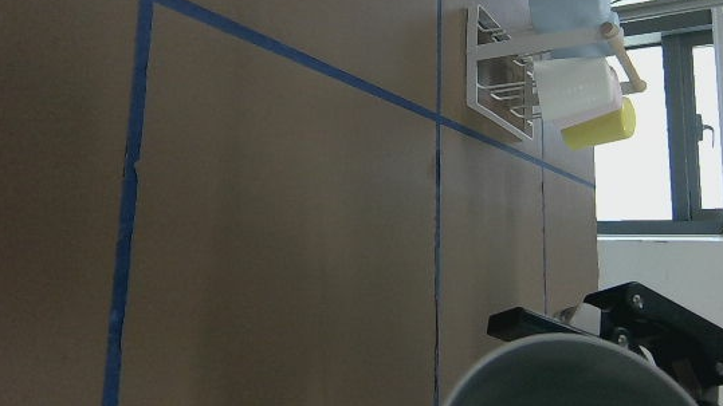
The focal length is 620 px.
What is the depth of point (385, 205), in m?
0.58
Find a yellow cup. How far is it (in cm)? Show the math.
Pixel: (616, 125)
Opposite edges: (570, 146), (634, 113)
Size in pixels = √((634 − 570)² + (146 − 113)²) = 72 px
True size ≈ 9.5 cm
Distance = focal length × true size ÷ size in pixels = 620 × 9.5 ÷ 72 = 81.8 cm
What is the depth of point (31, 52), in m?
0.30
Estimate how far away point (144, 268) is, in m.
0.35
